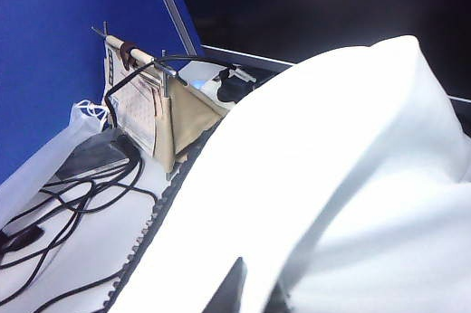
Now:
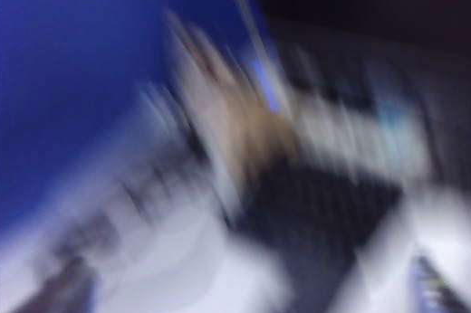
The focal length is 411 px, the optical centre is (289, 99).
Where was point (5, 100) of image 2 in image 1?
out of view
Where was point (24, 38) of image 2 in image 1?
out of view
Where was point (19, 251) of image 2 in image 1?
out of view
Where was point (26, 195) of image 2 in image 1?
out of view
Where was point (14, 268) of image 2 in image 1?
out of view
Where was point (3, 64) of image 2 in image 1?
out of view
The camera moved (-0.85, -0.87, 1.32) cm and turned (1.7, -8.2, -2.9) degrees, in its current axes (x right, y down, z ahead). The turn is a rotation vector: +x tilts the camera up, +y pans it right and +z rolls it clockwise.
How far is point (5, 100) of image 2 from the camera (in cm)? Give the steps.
Match in image 1: out of view, so can't triangulate
Depth by eye ≈ 51.5 cm
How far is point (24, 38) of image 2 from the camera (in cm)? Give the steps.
Match in image 1: out of view, so can't triangulate
Depth by eye ≈ 51.1 cm
